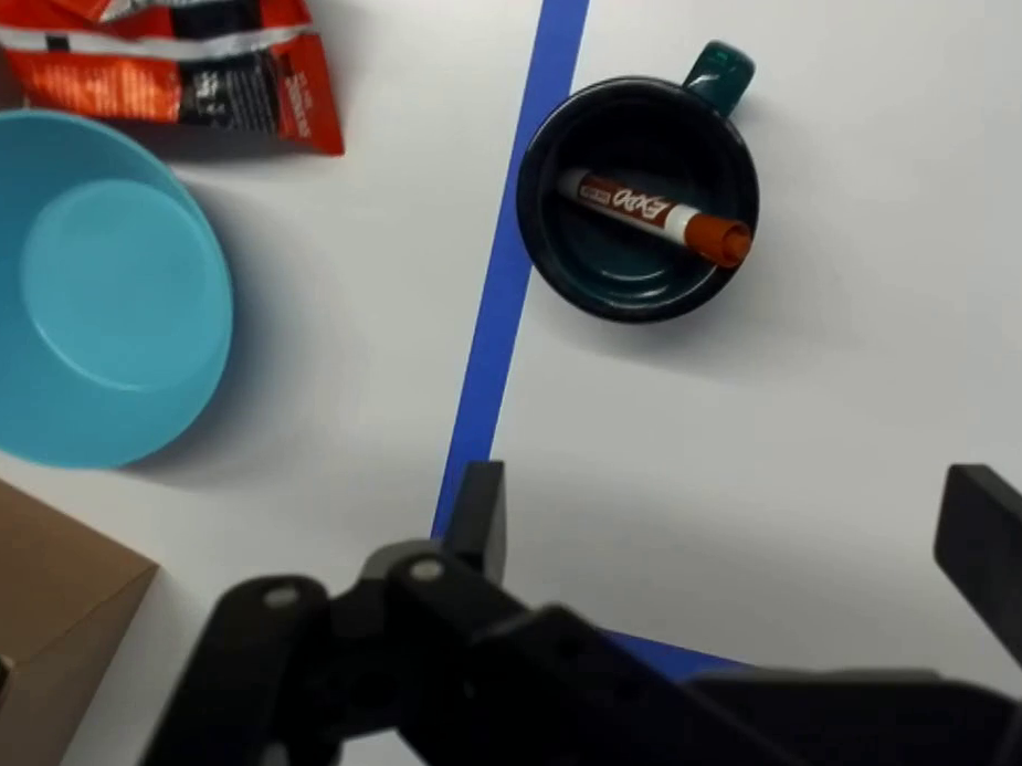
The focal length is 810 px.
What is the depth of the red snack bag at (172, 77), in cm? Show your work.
True size ≈ 15.1 cm
Opposite edges: (16, 77), (330, 77)
Apparent size = 330 − 16 = 314 px
Depth = focal length × true size / apparent size = 810 × 15.1 / 314 = 39.0 cm
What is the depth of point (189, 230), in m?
0.440
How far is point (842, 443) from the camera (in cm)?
45.5
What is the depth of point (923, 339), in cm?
43.9
